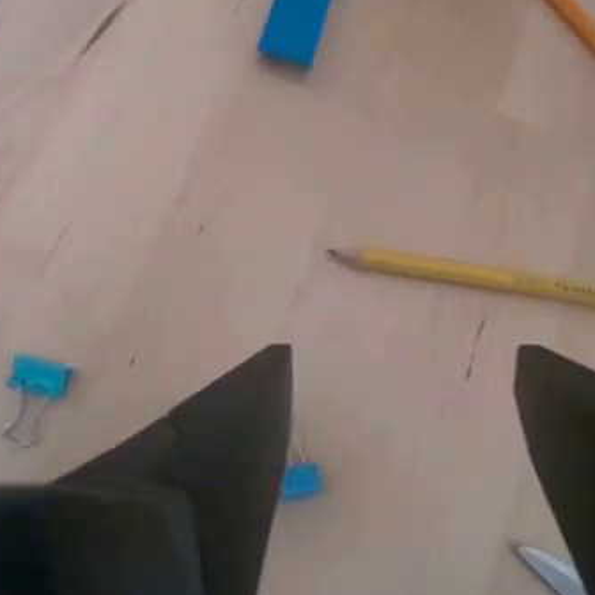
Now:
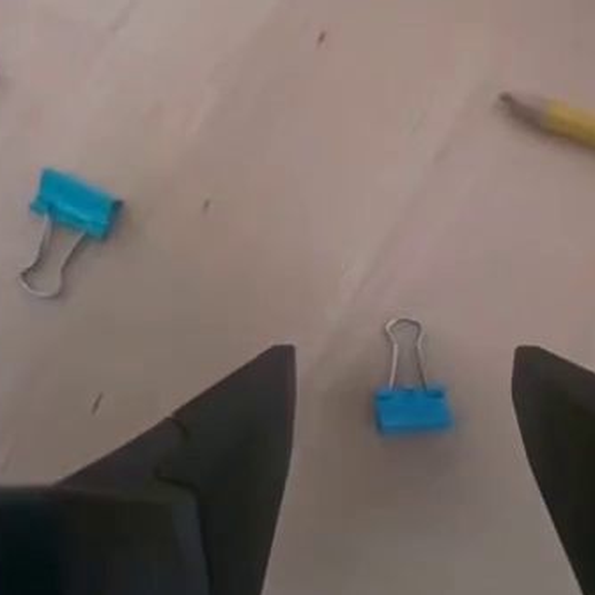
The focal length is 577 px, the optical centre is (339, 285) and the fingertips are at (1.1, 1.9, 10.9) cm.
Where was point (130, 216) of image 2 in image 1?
[79, 379]
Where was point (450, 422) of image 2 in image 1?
[322, 489]
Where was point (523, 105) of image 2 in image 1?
[344, 256]
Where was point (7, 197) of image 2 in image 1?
out of view
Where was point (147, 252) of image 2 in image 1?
[95, 401]
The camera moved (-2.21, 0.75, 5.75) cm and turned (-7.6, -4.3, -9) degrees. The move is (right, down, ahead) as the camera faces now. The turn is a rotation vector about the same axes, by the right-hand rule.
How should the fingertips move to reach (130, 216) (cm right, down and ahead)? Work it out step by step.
Same point in image 1: (79, 379)
Lens distortion: small
With the camera's turn undone = (79, 379) rotated by (7.6, 4.3, 9) degrees = (126, 264)
Parallax in y = 264 - 216 = 48 px
Pixels from centre = 264 - 285 = -21 px
Depth = (focal length × move down - pixels from centre × move ahead) / parallax = (577 × 0.75 - (-21) × 5.75) / 48 = (432.75 - (-120.75)) / 48 = 553.5 / 48 = 11.5 cm
Right of the camera = (x - centre x) × depth / focal length = (130 - 339) × 11.5 / 577 = -4.2 cm
Down from the camera = (y - centre y) × depth / focal length = (216 - 285) × 11.5 / 577 = -1.4 cm
From the fingertips = (right, down, depth) - fingertips = (-4.2, -1.4, 11.5) - (1.1, 1.9, 10.9) = (-5.3, -3.3, 0.6) cm
Would closing now pinch that exact spot? no
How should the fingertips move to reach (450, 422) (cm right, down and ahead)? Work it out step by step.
Same point in image 1: (322, 489)
Lens distortion: small
With the camera's turn undone = (322, 489) rotated by (7.6, 4.3, 9) degrees = (340, 405)
Parallax in x = 340 - 450 = -110 px
Pixels from centre = 340 - 339 = 1 px
Depth = (focal length × move right - pixels from centre × move ahead) / parallax = (577 × (-2.21) - 1 × 5.75) / (-110) = (-1275.17 - 5.75) / (-110) = -1280.92 / (-110) = 11.6 cm
Right of the camera = (x - centre x) × depth / focal length = (450 - 339) × 11.6 / 577 = 2.2 cm
Down from the camera = (y - centre y) × depth / focal length = (422 - 285) × 11.6 / 577 = 2.8 cm
From the fingertips = (right, down, depth) - fingertips = (2.2, 2.8, 11.6) - (1.1, 1.9, 10.9) = (1.1, 0.9, 0.7) cm
Would closing now pinch that exact spot? maybe
